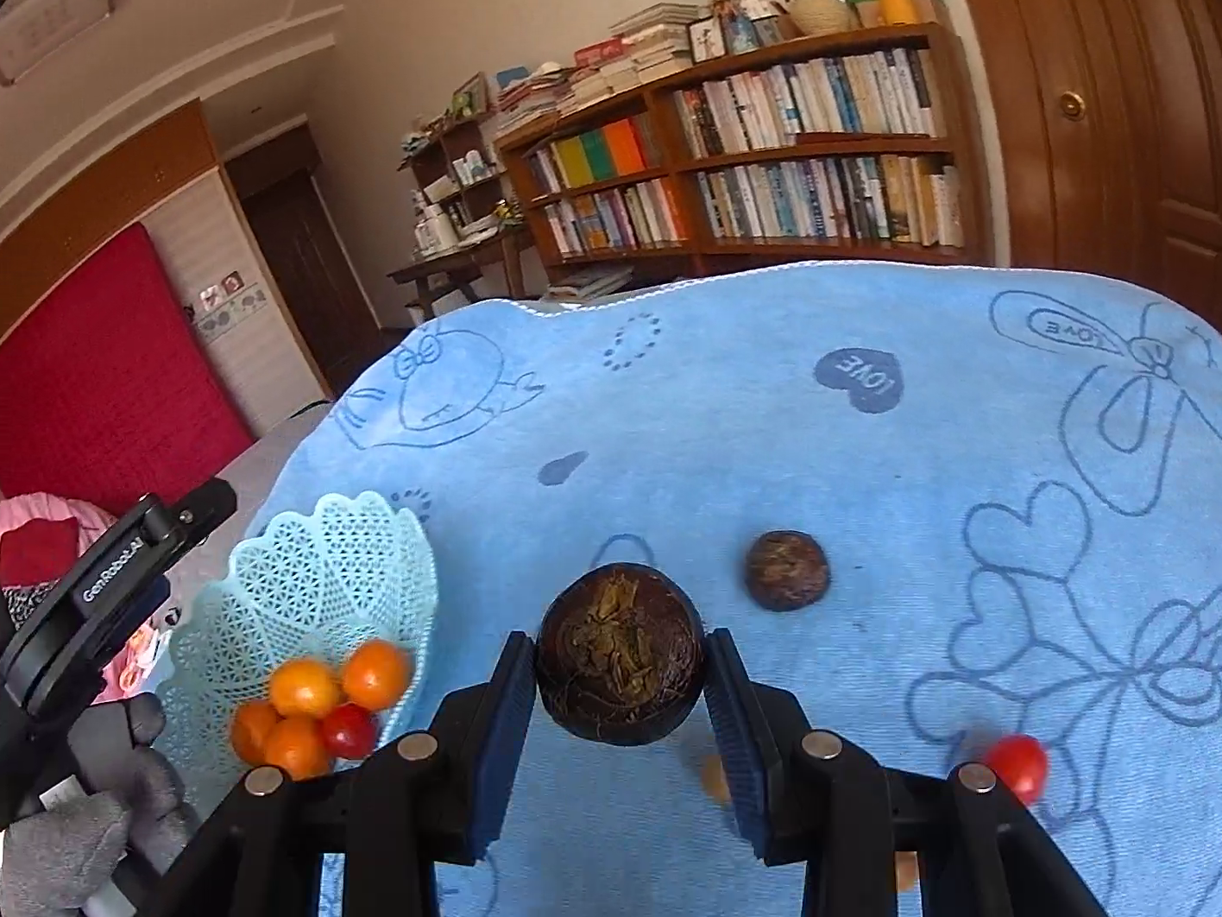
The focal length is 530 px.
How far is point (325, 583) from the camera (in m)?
0.315
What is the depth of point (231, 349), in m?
2.772
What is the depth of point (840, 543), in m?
0.242
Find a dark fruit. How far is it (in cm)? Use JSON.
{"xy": [620, 655], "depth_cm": 10.7}
